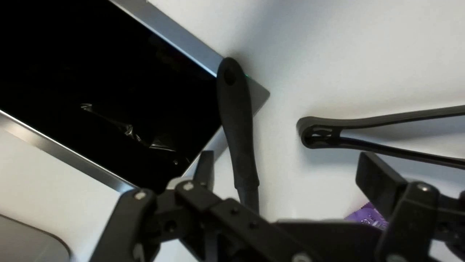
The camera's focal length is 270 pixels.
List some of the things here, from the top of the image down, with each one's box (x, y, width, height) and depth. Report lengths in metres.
black tray: [0, 0, 220, 193]; 0.237 m
black utensil handle: [217, 57, 42, 154]; 0.229 m
black utensil handle: [297, 105, 168, 30]; 0.245 m
black tongs: [297, 106, 168, 63]; 0.241 m
black utensil handle: [306, 137, 159, 33]; 0.245 m
gray metallic device: [0, 215, 70, 47]; 0.309 m

